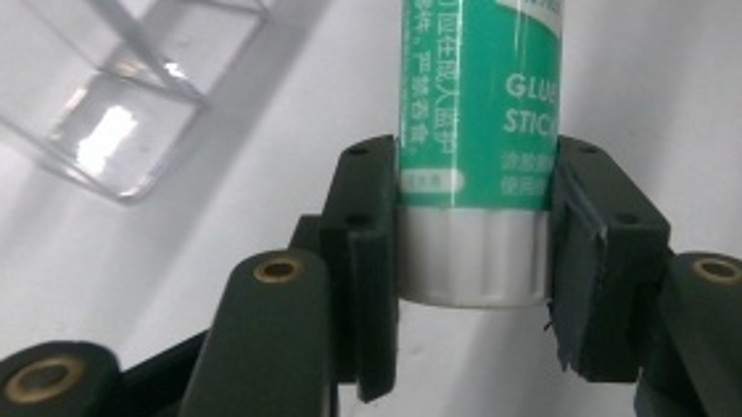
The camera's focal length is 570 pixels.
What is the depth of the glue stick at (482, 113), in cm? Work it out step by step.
Physical size ≈ 1.9 cm
Opposite edges: (402, 110), (557, 117)
Size in the image = √((557 - 402)² + (117 - 110)²) = 155 px
Depth = focal length × physical size / size in the image = 570 × 1.9 / 155 = 7.0 cm
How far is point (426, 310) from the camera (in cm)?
15.0
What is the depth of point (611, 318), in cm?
6.5
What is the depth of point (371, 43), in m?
0.184
